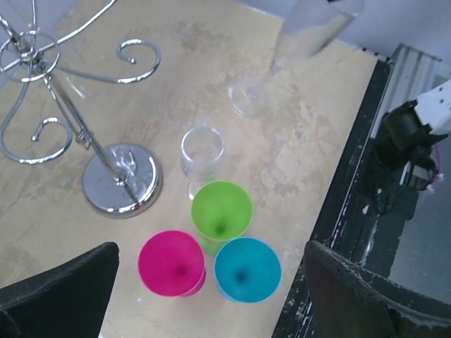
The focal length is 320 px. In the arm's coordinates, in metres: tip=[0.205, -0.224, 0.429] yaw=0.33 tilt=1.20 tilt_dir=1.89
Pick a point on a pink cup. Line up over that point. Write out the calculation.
Pink cup: at (170, 261)
Spot straight below the gripper: (217, 299)
Gap right in the picture ≈ -0.071 m
Gap up in the picture ≈ 0.050 m
Picture right, in the arm's axes = (cos(yaw), sin(yaw)) = (cos(0.33), sin(0.33)) = (0.946, 0.324)
Picture up, in the arm's axes = (-sin(yaw), cos(yaw)) = (-0.324, 0.946)
Move = gap right × picture right + gap up × picture up = -0.071 × (0.946, 0.324) + 0.050 × (-0.324, 0.946) = (-0.083, 0.024) m
Target = tip + move = (0.205, -0.224) + (-0.083, 0.024) = (0.122, -0.200) m
Distance to move = √((-0.083)² + 0.024²) = 0.086 m
Lined up already (within 0.02 m)? 0.086 ≥ 0.02, so no
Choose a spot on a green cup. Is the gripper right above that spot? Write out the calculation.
Green cup: at (222, 207)
Spot straight below the gripper: (217, 299)
Gap right in the picture ≈ 0.007 m
Gap up in the picture ≈ 0.131 m
Picture right, in the arm's axes = (cos(yaw), sin(yaw)) = (cos(0.33), sin(0.33)) = (0.946, 0.324)
Picture up, in the arm's axes = (-sin(yaw), cos(yaw)) = (-0.324, 0.946)
Move = gap right × picture right + gap up × picture up = 0.007 × (0.946, 0.324) + 0.131 × (-0.324, 0.946) = (-0.036, 0.126) m
Target = tip + move = (0.205, -0.224) + (-0.036, 0.126) = (0.169, -0.098) m
Distance to move = √((-0.036)² + 0.126²) = 0.131 m
Lined up (within 0.02 m)? 0.131 ≥ 0.02, so no
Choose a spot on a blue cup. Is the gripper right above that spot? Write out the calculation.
Blue cup: at (248, 265)
Spot straight below the gripper: (217, 299)
Gap right in the picture ≈ 0.047 m
Gap up in the picture ≈ 0.044 m
Picture right, in the arm's axes = (cos(yaw), sin(yaw)) = (cos(0.33), sin(0.33)) = (0.946, 0.324)
Picture up, in the arm's axes = (-sin(yaw), cos(yaw)) = (-0.324, 0.946)
Move = gap right × picture right + gap up × picture up = 0.047 × (0.946, 0.324) + 0.044 × (-0.324, 0.946) = (0.030, 0.057) m
Target = tip + move = (0.205, -0.224) + (0.030, 0.057) = (0.235, -0.167) m
Distance to move = √(0.030² + 0.057²) = 0.064 m
Lined up (within 0.02 m)? 0.064 ≥ 0.02, so no
